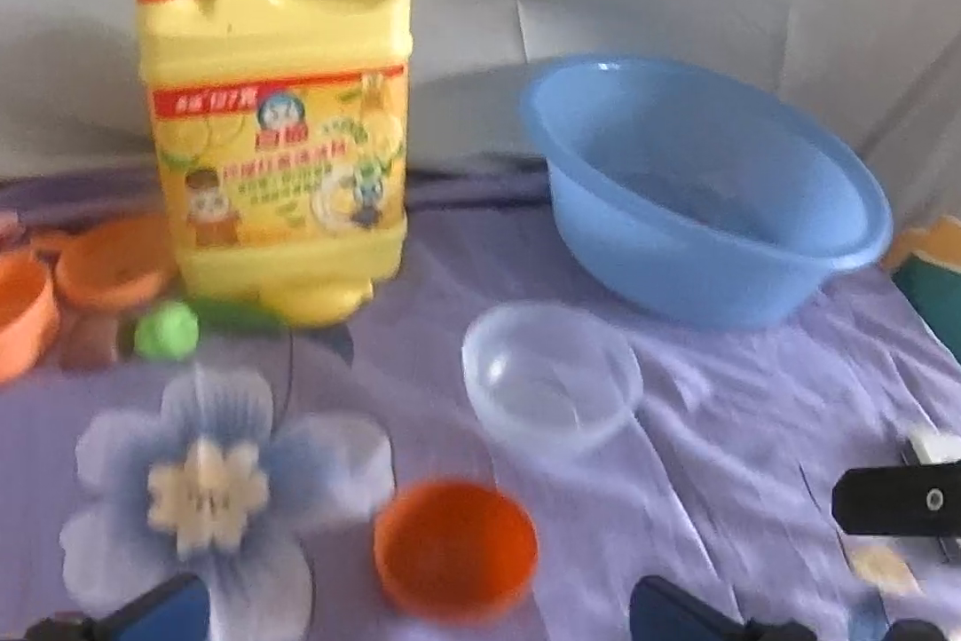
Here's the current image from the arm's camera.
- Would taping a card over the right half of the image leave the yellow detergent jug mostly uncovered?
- yes
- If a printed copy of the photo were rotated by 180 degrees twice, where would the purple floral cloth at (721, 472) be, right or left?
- right
